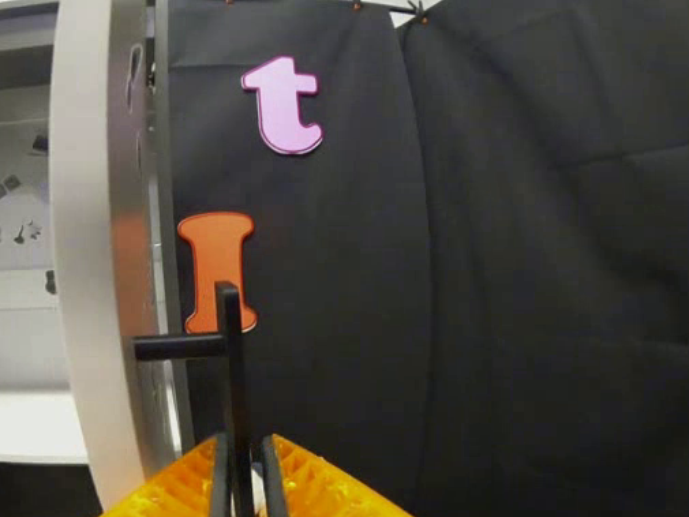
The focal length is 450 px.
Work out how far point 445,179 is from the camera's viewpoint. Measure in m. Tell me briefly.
Approximately 1.073 m.

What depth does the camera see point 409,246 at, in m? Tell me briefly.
Approximately 1.058 m.

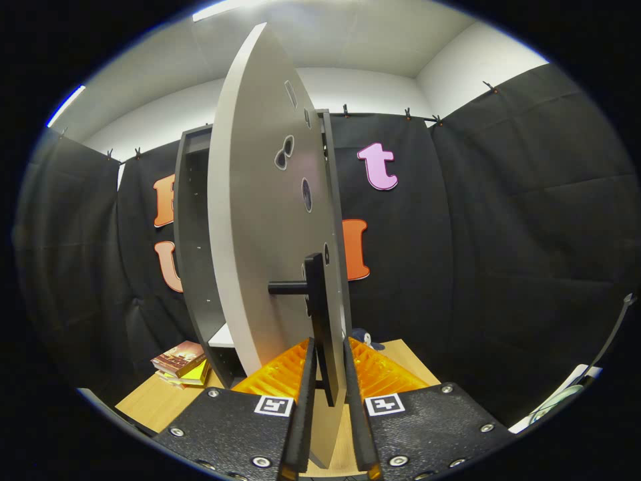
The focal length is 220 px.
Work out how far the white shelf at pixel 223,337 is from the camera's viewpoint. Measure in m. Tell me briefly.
Approximately 0.505 m.

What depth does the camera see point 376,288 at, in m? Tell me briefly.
Approximately 0.946 m.

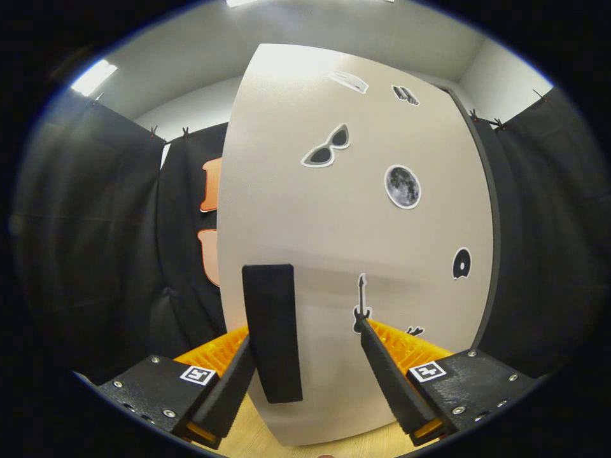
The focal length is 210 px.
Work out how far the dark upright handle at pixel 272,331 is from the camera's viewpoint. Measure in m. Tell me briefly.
Approximately 0.114 m.

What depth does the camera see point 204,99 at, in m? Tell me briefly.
Approximately 1.236 m.

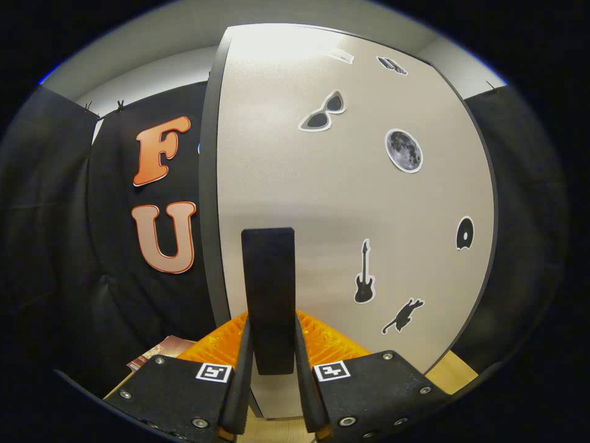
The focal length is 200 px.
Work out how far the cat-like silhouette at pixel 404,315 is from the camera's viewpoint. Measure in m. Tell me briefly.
Approximately 0.170 m.

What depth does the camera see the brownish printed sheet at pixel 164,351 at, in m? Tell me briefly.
Approximately 0.388 m.

